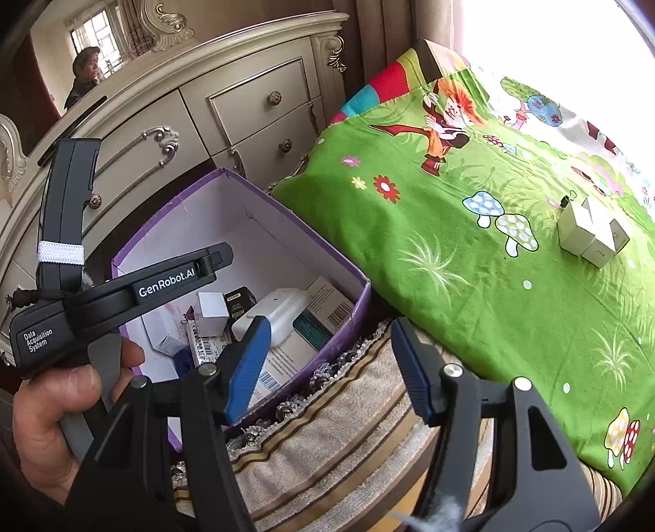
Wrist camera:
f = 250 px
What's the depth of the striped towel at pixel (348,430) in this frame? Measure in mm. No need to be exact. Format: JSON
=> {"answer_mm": 116}
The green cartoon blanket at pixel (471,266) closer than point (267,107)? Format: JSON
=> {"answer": true}
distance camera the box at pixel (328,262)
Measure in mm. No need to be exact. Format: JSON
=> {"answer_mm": 258}
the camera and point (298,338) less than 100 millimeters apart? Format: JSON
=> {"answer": false}
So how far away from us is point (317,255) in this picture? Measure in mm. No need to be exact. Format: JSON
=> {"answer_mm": 274}
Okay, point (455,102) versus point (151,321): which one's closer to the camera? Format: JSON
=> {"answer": "point (151,321)"}
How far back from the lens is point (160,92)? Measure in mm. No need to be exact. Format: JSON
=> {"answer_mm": 251}
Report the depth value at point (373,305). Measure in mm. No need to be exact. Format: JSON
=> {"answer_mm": 225}
